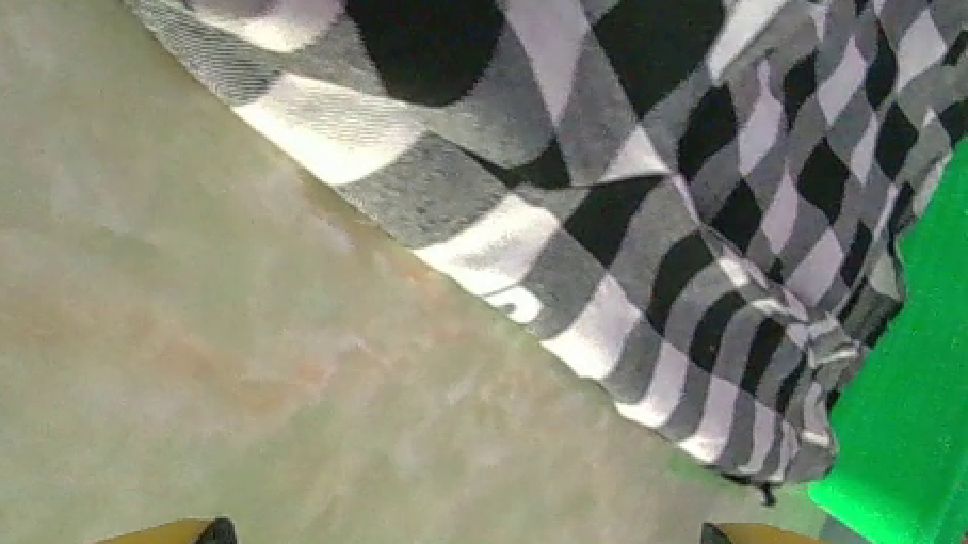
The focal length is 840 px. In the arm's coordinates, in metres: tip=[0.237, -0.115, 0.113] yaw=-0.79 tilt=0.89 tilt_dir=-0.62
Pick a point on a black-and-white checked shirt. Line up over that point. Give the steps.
Black-and-white checked shirt: at (627, 16)
Going straight down, the gripper lands at: (55, 280)
Error right in the picture ≈ 0.143 m
Error up in the picture ≈ 0.040 m
Picture right, in the arm's axes = (cos(yaw), sin(yaw)) = (cos(-0.79), sin(-0.79)) = (0.704, -0.710)
Picture up, in the arm's axes = (-sin(yaw), cos(yaw)) = (0.710, 0.704)
Move = error right * picture right + error up * picture up = 0.143 * (0.704, -0.710) + 0.040 * (0.710, 0.704) = (0.129, -0.073) m
Target = tip + move = (0.237, -0.115) + (0.129, -0.073) = (0.366, -0.188) m
Length of the move = sqrt(0.129^2 + (-0.073)^2) = 0.148 m
Lined up already (within 0.02 m)? 0.148 >= 0.02, so no
